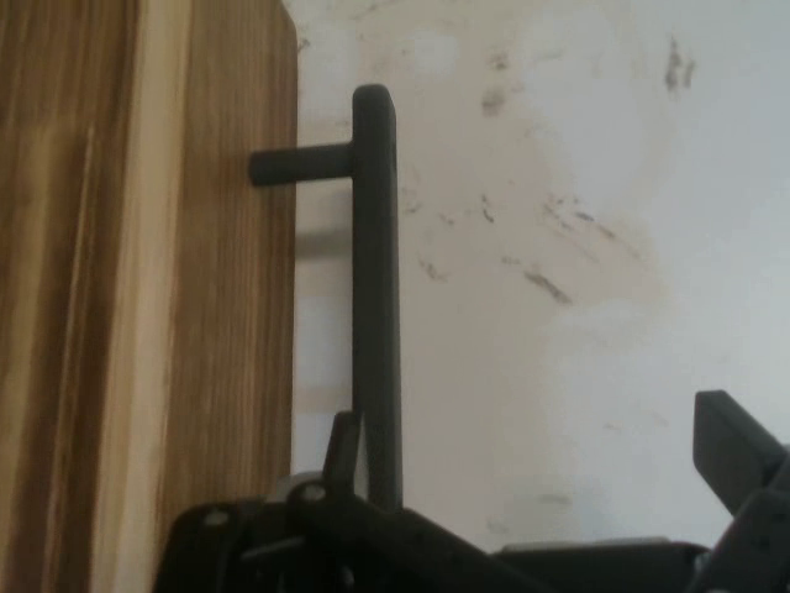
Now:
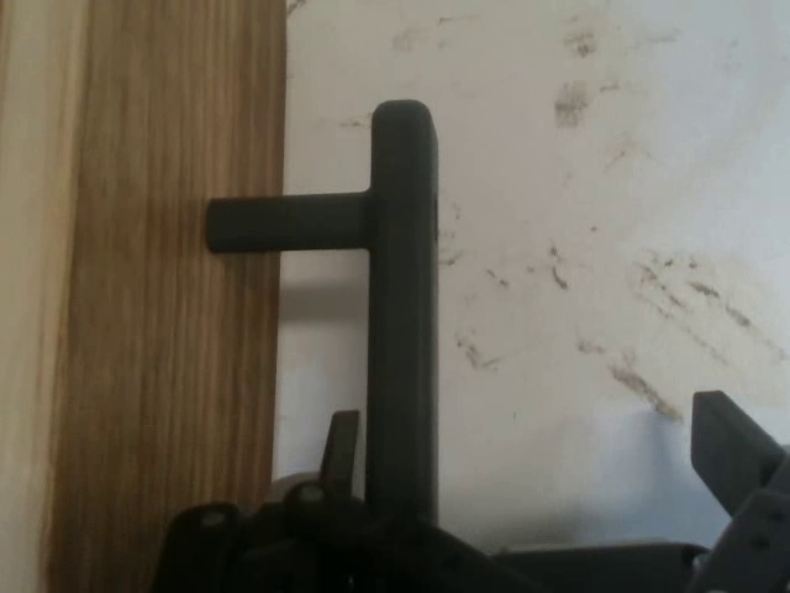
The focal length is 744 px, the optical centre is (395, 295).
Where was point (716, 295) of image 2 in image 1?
[592, 220]
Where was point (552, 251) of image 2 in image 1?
[483, 199]
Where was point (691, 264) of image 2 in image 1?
[575, 201]
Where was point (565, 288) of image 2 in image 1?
[493, 222]
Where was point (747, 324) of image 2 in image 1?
[613, 237]
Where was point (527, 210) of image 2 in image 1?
[465, 173]
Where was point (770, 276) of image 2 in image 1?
[628, 205]
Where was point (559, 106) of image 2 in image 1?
[485, 104]
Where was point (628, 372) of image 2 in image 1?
[536, 274]
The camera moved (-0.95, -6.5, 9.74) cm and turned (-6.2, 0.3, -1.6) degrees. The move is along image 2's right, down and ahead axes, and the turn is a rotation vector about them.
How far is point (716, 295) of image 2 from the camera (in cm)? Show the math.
In image 1: (592, 220)
Lens distortion: small
Without the rotation = (592, 220) rotated by (6.2, -0.3, 1.6) degrees = (594, 143)
Disparity in y = 143 − 295 = -152 px
Pixels from centre = 143 − 295 = -152 px
Depth = (focal length × move down − pixels from centre × move ahead) ÷ disparity = (744 × (-6.5) − (-152) × 9.74) ÷ (-152) = (-4836 − (-1480.48)) ÷ (-152) = -3355.52 ÷ (-152) = 22.1 cm
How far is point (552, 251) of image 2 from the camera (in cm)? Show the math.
In image 1: (483, 199)
Lens distortion: small
Without the rotation = (483, 199) rotated by (6.2, -0.3, 1.6) degrees = (485, 118)
Disparity in y = 118 − 251 = -133 px
Pixels from centre = 118 − 295 = -177 px
Depth = (focal length × move down − pixels from centre × move ahead) ÷ disparity = (744 × (-6.5) − (-177) × 9.74) ÷ (-133) = (-4836 − (-1723.98)) ÷ (-133) = -3112.02 ÷ (-133) = 23.4 cm
